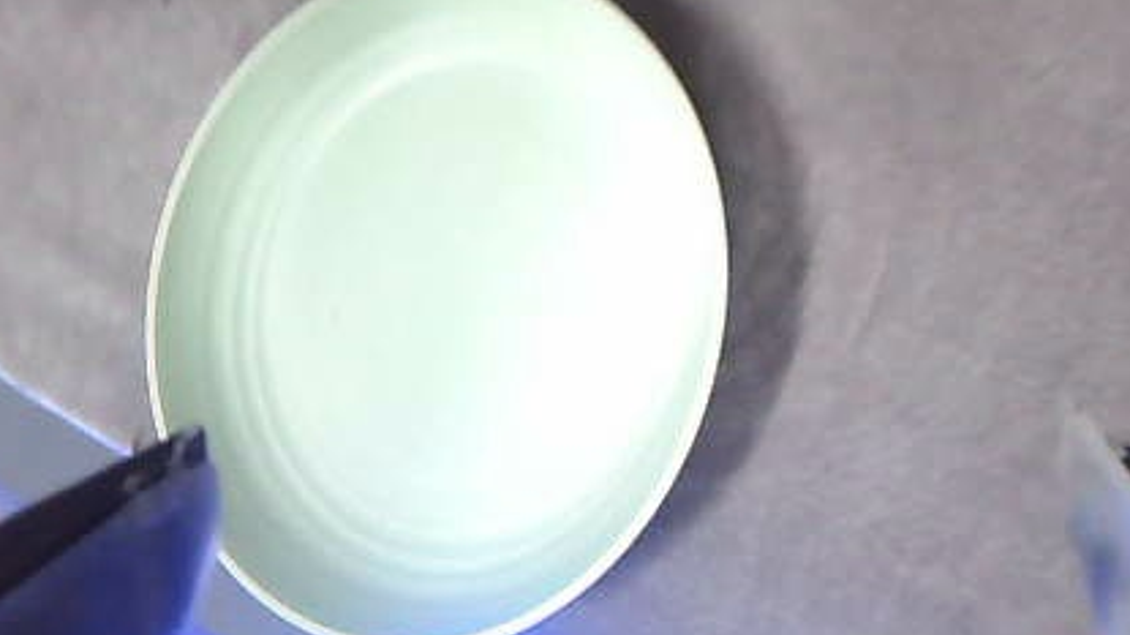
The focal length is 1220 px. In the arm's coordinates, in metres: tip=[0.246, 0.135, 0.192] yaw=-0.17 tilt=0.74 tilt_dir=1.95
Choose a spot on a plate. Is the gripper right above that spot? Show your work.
Plate: at (442, 295)
Where the gripper would land: (971, 502)
Offset right in the picture ≈ -0.150 m
Offset up in the picture ≈ 0.059 m
Picture right, in the arm's axes = (cos(yaw), sin(yaw)) = (cos(-0.17), sin(-0.17)) = (0.986, -0.169)
Picture up, in the arm's axes = (-sin(yaw), cos(yaw)) = (0.169, 0.986)
Move = offset right × picture right + offset up × picture up = -0.150 × (0.986, -0.169) + 0.059 × (0.169, 0.986) = (-0.138, 0.084) m
New position = tip + move = (0.246, 0.135) + (-0.138, 0.084) = (0.108, 0.219) m
Distance to move = √((-0.138)² + 0.084²) = 0.162 m
Lined up (within 0.02 m)? 0.162 ≥ 0.02, so no
